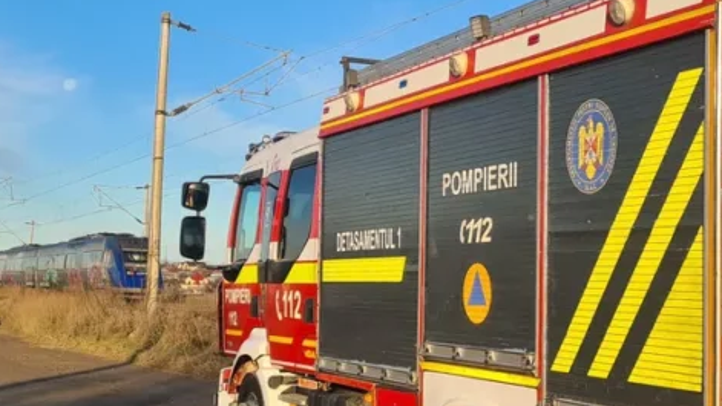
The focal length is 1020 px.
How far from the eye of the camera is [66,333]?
87.6 ft

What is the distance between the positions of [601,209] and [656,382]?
0.86 meters

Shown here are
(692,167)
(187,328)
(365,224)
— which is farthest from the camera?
(187,328)

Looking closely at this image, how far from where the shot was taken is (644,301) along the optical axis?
13.6ft

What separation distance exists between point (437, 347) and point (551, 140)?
5.23 ft

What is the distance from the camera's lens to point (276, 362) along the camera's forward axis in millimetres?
8623

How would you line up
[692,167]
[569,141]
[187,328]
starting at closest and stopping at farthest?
[692,167]
[569,141]
[187,328]

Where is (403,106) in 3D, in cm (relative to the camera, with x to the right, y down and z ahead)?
(27, -59, 641)

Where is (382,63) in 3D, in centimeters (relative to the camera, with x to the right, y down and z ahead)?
(17, -101, 761)

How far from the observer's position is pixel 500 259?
529 centimetres

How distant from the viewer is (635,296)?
13.8ft

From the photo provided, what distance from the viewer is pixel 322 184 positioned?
768cm

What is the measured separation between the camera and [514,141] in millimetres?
5215

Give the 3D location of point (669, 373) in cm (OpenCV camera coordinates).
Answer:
(124, 68, 396)

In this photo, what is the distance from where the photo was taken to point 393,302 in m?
6.51

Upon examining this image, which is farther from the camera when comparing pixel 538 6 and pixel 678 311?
pixel 538 6

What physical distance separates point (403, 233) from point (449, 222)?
623 millimetres

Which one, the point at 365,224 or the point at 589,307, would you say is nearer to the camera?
the point at 589,307

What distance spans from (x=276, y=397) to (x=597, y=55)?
5.07 metres

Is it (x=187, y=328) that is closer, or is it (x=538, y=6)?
(x=538, y=6)

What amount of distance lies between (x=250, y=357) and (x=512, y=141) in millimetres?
4693

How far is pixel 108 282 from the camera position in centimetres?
4508

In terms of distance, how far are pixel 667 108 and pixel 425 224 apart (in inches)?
90.4
